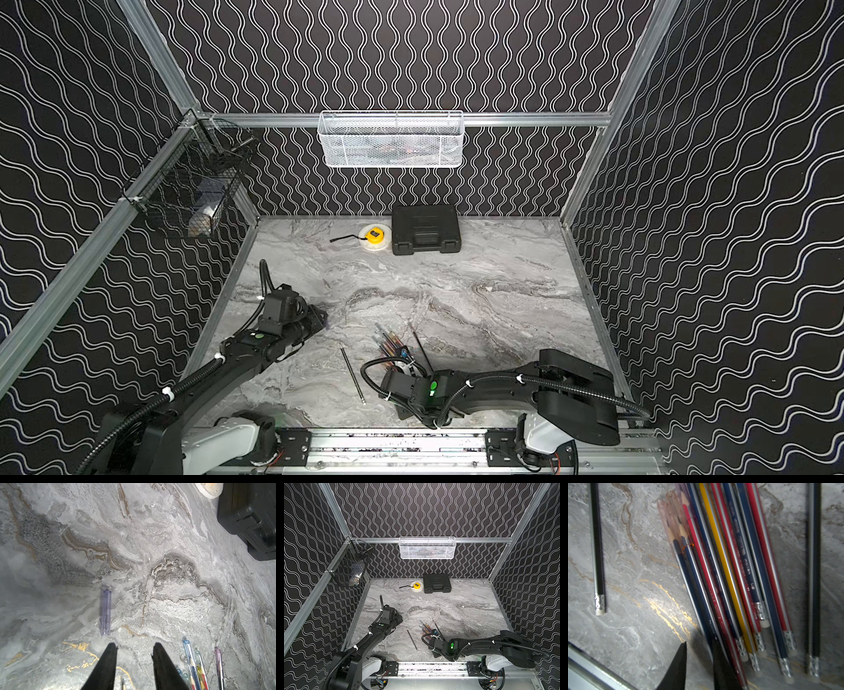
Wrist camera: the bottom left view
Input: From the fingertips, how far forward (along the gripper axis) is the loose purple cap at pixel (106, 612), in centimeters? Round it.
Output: Estimated 6 cm.
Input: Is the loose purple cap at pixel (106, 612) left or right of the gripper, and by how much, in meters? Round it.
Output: Approximately 0.03 m to the left.
